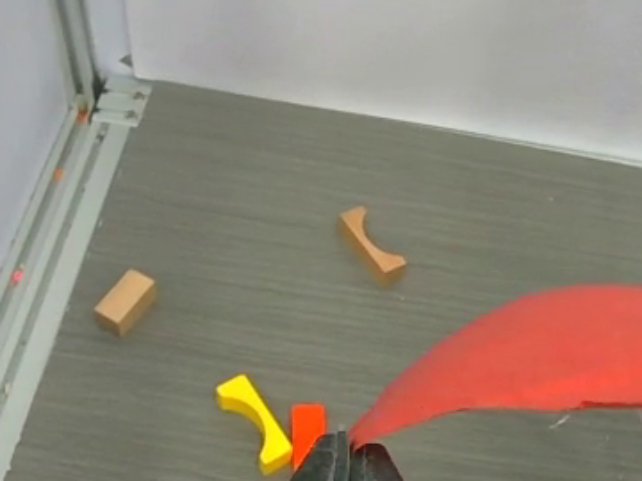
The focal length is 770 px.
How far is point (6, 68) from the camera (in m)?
0.65
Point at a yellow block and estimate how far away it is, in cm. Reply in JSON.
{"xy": [241, 401], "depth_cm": 60.2}
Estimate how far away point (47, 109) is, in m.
0.75
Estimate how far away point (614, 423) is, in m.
0.66
